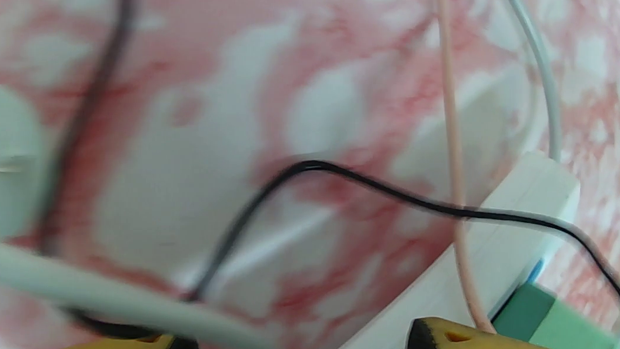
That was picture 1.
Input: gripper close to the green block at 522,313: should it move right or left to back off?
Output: left
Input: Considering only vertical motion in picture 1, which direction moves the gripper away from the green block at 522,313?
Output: up
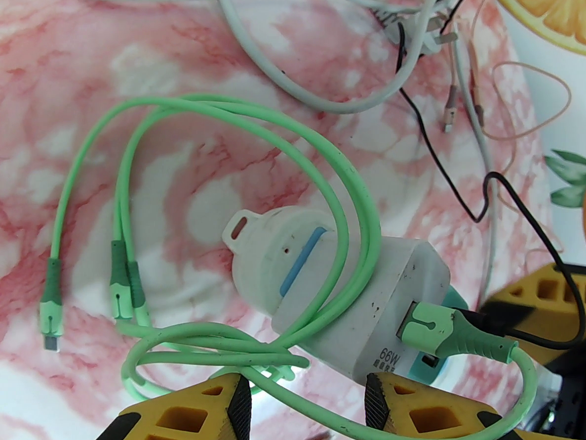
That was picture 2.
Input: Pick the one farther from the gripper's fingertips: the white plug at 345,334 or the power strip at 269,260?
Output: power strip
